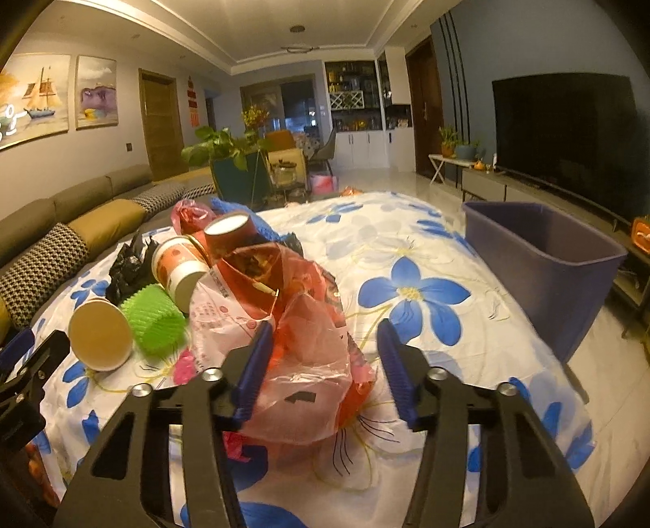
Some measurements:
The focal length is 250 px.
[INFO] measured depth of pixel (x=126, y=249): 11.4 in
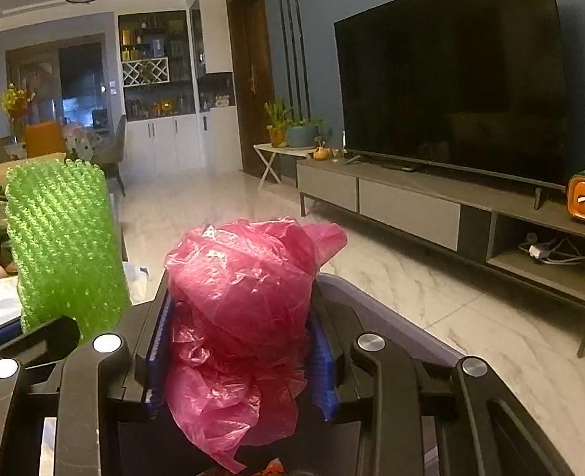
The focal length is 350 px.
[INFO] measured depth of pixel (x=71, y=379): 2.4 in
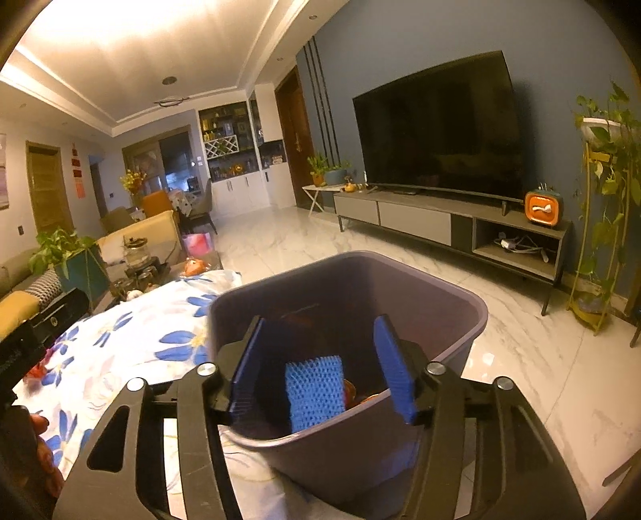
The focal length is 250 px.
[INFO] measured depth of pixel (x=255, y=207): 184.6 in
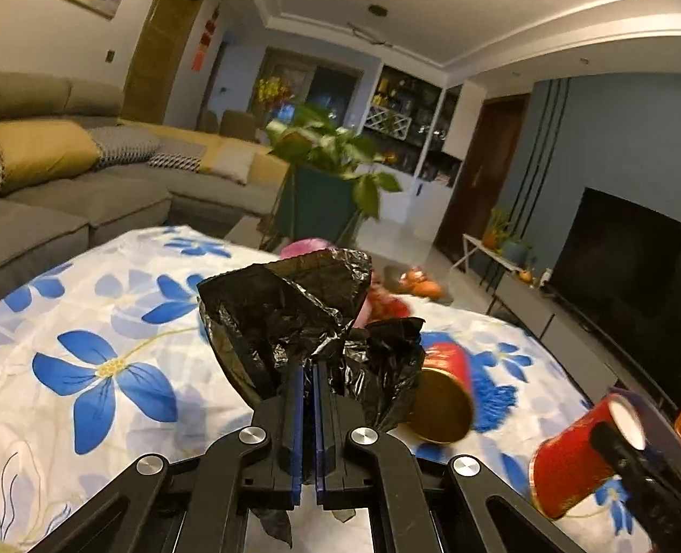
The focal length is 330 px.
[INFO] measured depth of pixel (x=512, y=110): 125.8 in
